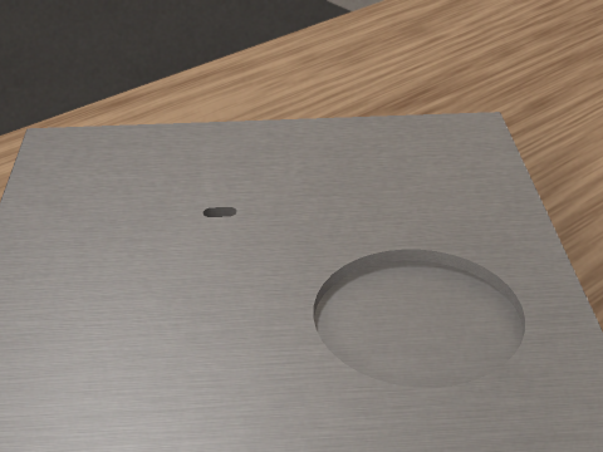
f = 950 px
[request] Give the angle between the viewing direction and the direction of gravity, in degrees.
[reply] 55
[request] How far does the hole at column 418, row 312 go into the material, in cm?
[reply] 0.4
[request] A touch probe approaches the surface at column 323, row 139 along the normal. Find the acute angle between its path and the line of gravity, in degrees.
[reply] 0
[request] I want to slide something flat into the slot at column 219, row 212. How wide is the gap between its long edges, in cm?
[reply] 0.5
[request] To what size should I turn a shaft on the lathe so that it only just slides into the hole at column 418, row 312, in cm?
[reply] 5.0
